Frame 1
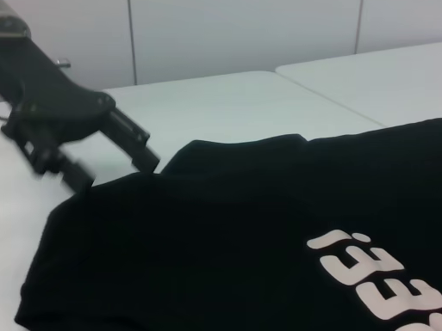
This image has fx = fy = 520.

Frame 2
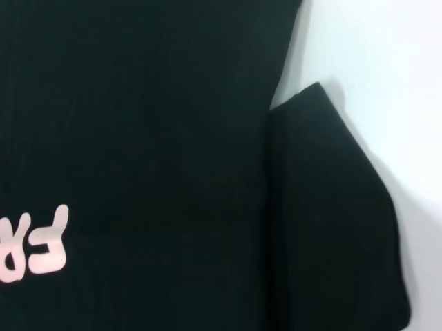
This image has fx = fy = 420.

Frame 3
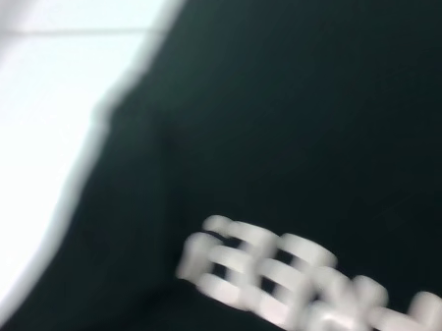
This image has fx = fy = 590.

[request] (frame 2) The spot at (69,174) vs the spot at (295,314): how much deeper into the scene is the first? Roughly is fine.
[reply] 10 cm
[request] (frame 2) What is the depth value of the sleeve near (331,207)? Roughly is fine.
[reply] 21 cm
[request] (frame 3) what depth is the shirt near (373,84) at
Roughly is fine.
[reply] 39 cm
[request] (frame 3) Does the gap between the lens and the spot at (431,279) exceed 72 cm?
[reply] No
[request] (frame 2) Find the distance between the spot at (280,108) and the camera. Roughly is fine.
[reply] 24 cm
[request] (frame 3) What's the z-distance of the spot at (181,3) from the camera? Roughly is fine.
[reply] 57 cm
